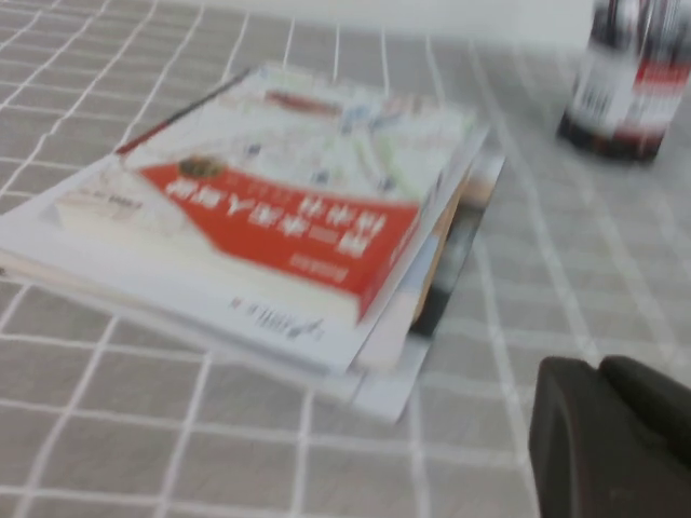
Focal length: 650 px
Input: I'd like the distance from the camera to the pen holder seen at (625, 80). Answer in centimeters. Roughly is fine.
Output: 49
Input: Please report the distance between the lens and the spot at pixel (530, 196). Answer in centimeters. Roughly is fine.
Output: 47
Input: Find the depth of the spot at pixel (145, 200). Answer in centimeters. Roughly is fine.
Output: 36
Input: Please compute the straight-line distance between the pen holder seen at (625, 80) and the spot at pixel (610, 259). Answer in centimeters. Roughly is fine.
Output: 16
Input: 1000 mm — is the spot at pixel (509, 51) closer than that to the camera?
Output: yes
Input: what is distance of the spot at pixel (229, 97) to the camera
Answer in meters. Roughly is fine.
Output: 0.48
